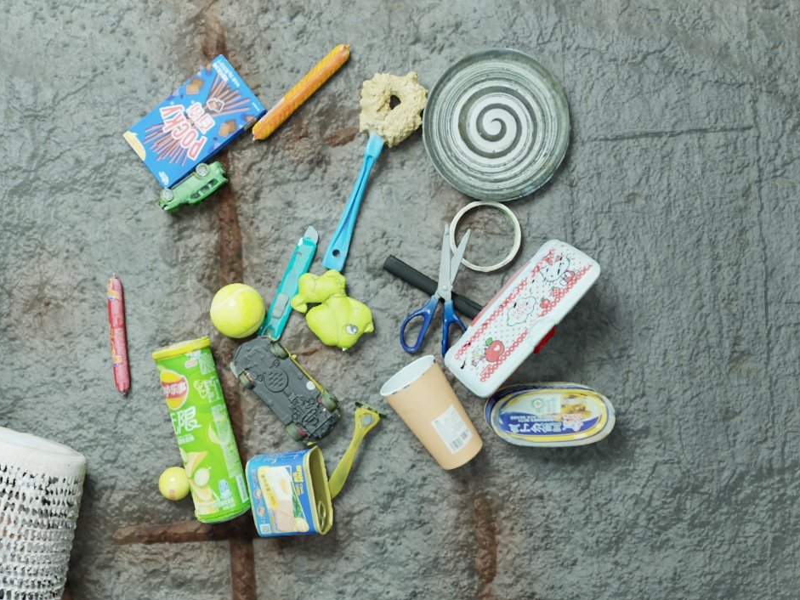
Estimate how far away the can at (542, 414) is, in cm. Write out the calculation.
Endpoints: (484, 413), (615, 413)
True size ≈ 15.8 cm
Apparent size = 615 - 484 = 131 px
Focal length ≈ 780 px
Distance from the camera = focal length · true size / apparent size = 780 · 15.8 / 131 = 94.1 cm
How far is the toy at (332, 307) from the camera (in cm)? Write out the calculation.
Endpoints: (304, 273), (357, 341)
True size ≈ 10.4 cm
Apparent size = √((357 - 304)² + (341 - 273)²) = 86 px
Distance from the camera = focal length · true size / apparent size = 780 · 10.4 / 86 = 94.3 cm
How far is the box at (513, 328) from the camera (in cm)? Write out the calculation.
Endpoints: (582, 251), (462, 383)
True size ≈ 20.6 cm
Apparent size = √((582 - 462)² + (383 - 251)²) = 178 px
Distance from the camera = focal length · true size / apparent size = 780 · 20.6 / 178 = 90.3 cm
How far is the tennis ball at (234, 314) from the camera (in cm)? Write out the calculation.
Endpoints: (209, 311), (265, 311)
True size ≈ 6.7 cm
Apparent size = 265 - 209 = 56 px
Distance from the camera = focal length · true size / apparent size = 780 · 6.7 / 56 = 93.3 cm
